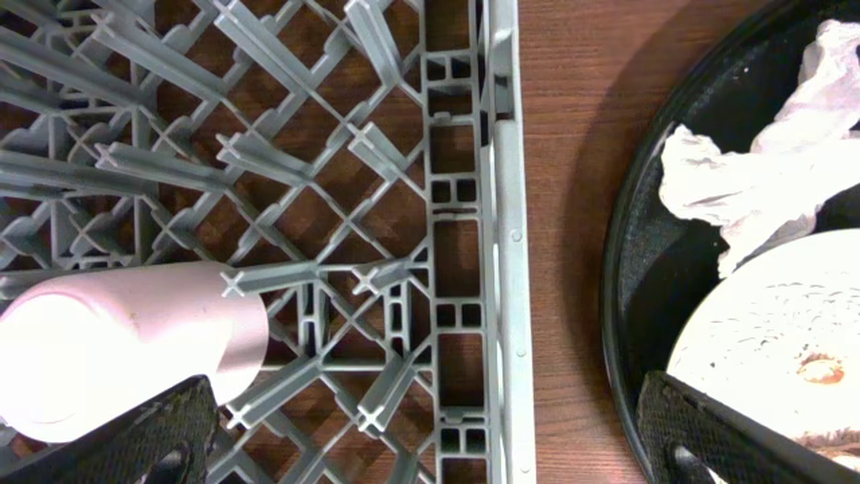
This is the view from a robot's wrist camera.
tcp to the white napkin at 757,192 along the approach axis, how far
13 centimetres
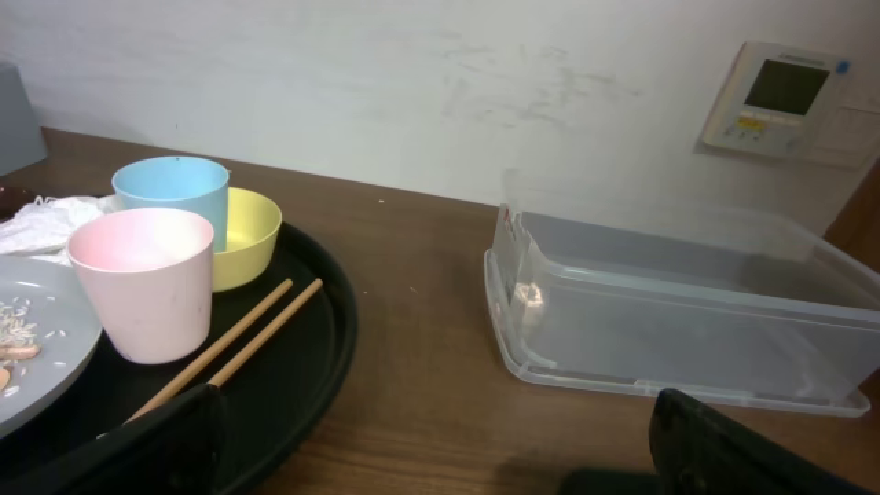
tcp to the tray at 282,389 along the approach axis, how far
15 centimetres
